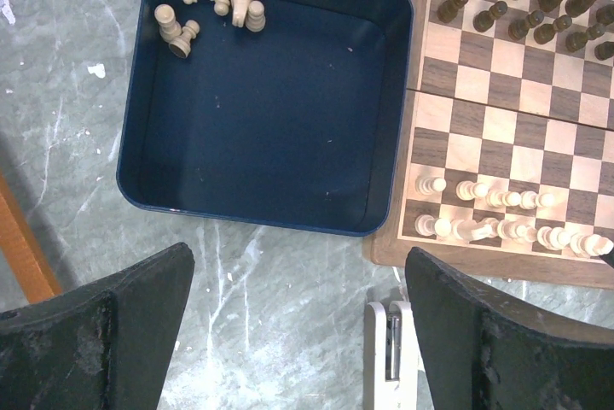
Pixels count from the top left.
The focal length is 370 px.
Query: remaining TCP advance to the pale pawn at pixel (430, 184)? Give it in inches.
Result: 4.5 in
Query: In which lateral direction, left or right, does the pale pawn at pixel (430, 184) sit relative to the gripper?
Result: right
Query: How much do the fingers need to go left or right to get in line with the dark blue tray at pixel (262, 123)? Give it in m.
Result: left by 0.037 m
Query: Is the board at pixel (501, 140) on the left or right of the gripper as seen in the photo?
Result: right
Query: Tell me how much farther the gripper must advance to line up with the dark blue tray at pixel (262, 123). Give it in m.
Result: 0.162 m
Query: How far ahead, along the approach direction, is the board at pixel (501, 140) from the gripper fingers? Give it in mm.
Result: 163 mm
